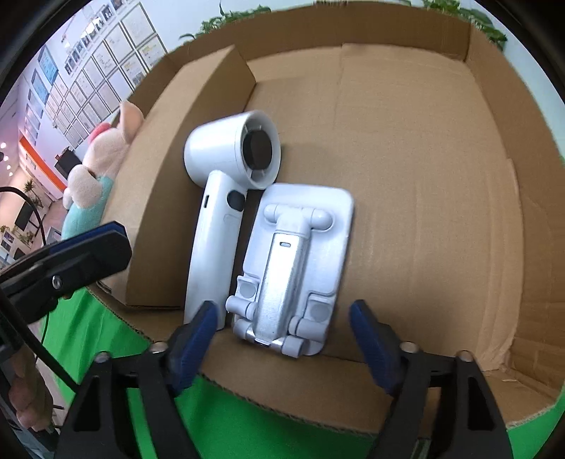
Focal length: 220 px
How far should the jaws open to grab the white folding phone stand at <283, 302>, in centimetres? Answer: approx. 7.0cm
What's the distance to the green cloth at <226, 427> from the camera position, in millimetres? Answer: approx. 124mm
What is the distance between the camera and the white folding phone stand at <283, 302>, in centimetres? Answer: approx. 13.7cm
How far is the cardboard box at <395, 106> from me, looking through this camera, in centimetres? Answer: approx. 15.9cm
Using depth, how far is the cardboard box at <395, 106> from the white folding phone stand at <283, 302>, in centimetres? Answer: approx. 20.4cm
